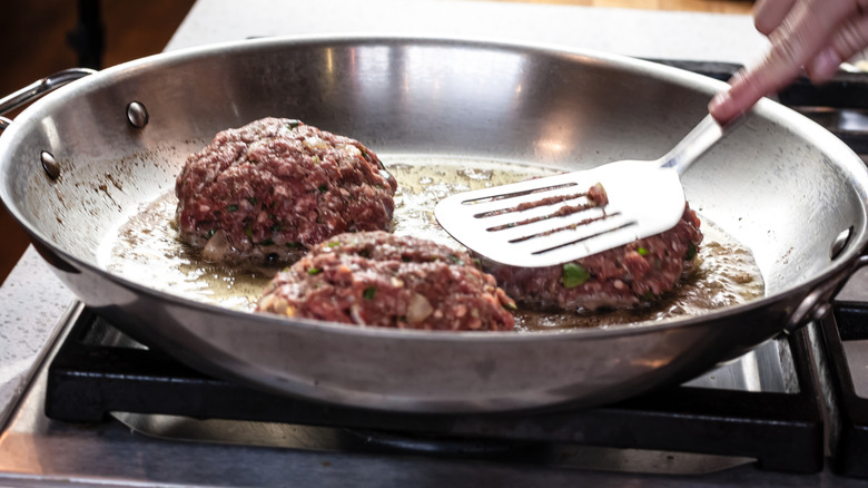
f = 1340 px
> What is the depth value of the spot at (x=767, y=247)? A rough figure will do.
It's about 64 centimeters away.
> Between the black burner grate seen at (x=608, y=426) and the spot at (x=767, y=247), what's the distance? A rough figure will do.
It comes to 19 centimeters.
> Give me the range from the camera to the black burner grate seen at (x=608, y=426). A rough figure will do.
That's 49 centimeters.
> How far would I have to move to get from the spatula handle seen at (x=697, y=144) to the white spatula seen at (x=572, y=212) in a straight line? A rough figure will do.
Looks like 7 centimeters.
